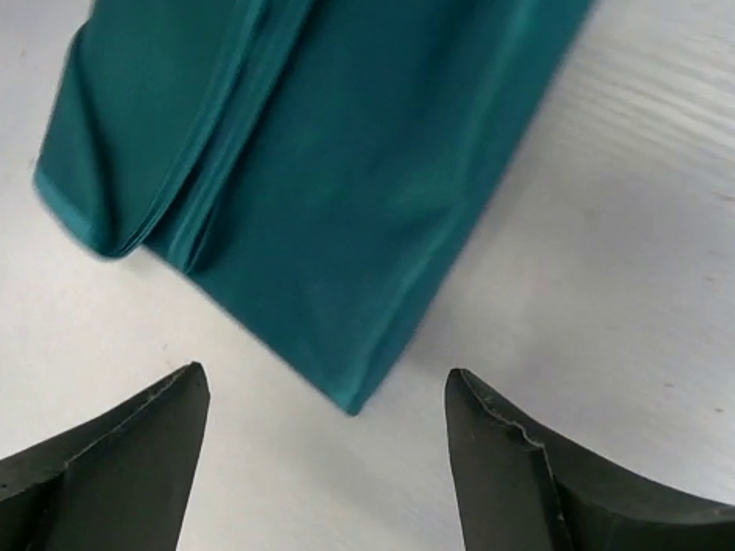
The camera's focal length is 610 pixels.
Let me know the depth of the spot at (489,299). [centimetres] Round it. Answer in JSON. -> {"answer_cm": 19}
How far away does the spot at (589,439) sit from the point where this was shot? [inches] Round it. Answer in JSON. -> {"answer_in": 7}
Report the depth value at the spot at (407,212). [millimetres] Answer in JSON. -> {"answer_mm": 190}
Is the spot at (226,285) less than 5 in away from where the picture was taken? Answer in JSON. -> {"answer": false}
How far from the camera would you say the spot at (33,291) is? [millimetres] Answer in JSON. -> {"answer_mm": 282}
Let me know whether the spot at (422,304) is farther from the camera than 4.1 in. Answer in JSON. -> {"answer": true}
